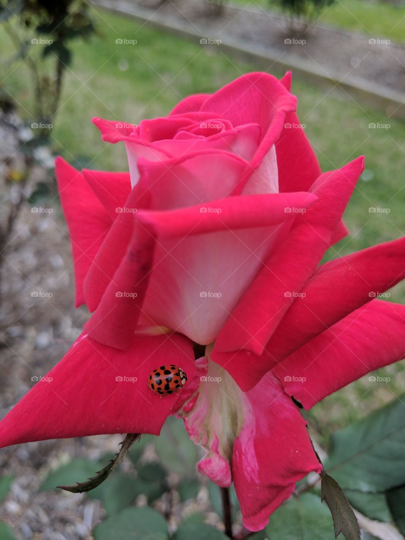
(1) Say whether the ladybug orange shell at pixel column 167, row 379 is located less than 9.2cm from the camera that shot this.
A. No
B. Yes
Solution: A
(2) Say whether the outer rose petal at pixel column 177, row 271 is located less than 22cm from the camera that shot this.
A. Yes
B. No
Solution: A
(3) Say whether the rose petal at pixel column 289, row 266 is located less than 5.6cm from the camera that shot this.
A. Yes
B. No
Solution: B
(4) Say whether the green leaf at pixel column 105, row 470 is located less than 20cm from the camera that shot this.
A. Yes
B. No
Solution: A
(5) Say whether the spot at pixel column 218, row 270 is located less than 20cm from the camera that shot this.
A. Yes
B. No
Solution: A
